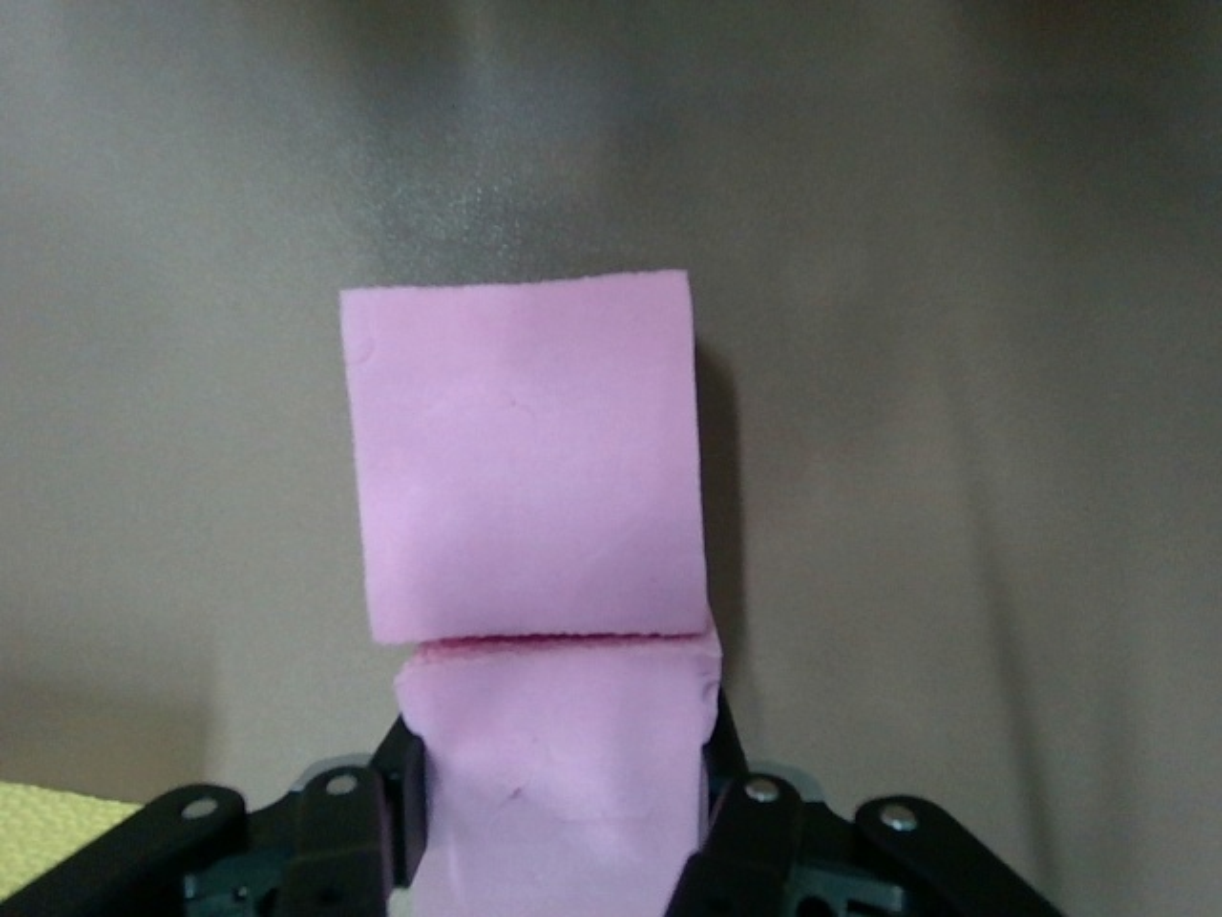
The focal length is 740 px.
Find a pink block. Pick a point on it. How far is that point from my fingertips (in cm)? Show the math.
Where the fingertips would meet: pixel (570, 746), depth ≈ 16.4 cm
Pink block: pixel (524, 415), depth ≈ 12.5 cm
Forward = object depth - fingertip depth = 12.5 - 16.4 = -3.9 cm
Right of the fingertips ≈ -0.5 cm
Down from the fingertips ≈ -7.1 cm
Straight-line distance = sqrt(forward^2 + right^2 + down^2) = sqrt((-3.9)^2 + (-0.5)^2 + (-7.1)^2) = 8.1 cm
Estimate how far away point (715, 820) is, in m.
0.109
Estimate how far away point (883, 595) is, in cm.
18.7
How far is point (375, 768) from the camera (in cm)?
12.5
